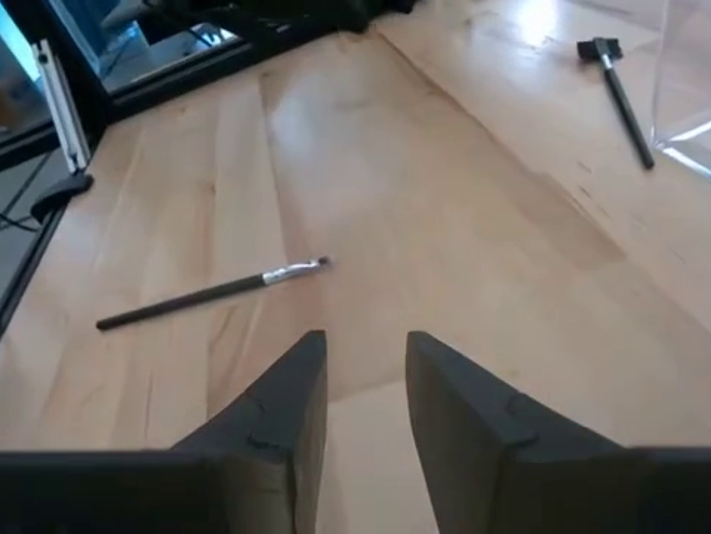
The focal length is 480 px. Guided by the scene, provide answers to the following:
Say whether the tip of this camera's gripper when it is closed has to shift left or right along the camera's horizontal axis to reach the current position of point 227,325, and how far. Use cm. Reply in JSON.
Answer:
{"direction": "left", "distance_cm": 6.8}

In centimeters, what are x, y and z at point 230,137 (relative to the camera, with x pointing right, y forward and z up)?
(-11.1, 41.9, 11.5)

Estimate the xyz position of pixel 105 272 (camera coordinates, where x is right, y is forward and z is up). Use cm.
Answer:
(-16.9, 31.3, -0.4)

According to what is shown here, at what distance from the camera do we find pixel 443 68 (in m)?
0.391

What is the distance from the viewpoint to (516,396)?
76 millimetres

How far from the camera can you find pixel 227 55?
555 mm

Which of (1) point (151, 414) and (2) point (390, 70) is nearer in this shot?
(1) point (151, 414)

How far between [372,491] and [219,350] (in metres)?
0.105

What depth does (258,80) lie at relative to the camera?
509 mm

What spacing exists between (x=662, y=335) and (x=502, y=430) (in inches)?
5.43

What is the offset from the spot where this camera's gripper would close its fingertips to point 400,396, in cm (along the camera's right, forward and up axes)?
(1.4, 7.3, -3.0)

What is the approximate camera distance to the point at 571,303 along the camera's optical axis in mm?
192

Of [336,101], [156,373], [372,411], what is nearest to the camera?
[372,411]

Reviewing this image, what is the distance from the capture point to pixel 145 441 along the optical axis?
0.200m

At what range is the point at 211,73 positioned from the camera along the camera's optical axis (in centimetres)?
55.8

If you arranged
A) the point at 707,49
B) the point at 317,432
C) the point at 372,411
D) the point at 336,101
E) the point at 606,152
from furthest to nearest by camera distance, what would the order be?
the point at 336,101 → the point at 707,49 → the point at 606,152 → the point at 372,411 → the point at 317,432

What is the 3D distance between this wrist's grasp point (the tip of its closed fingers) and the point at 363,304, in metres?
0.114

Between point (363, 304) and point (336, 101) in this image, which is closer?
point (363, 304)

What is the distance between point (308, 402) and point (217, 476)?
0.037m

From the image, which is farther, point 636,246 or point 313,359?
point 636,246

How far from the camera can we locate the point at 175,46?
69.2cm

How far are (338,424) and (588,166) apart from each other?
17.9cm

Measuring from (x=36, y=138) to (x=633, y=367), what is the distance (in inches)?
25.52

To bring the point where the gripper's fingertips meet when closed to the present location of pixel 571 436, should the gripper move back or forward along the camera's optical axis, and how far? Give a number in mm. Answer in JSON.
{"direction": "back", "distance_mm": 45}

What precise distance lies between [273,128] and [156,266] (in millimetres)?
167

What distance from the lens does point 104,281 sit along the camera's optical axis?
0.306 m

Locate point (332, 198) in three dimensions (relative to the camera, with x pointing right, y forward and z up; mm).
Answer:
(-15, 298, 43)
